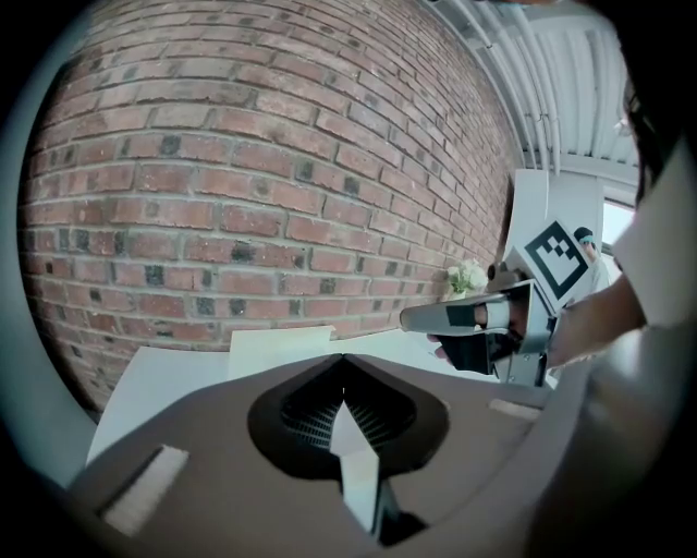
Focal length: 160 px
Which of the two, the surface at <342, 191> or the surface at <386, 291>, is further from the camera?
the surface at <386, 291>

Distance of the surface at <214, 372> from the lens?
24.9 cm

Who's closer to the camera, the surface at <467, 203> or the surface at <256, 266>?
the surface at <256, 266>

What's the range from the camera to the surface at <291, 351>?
36.7 cm

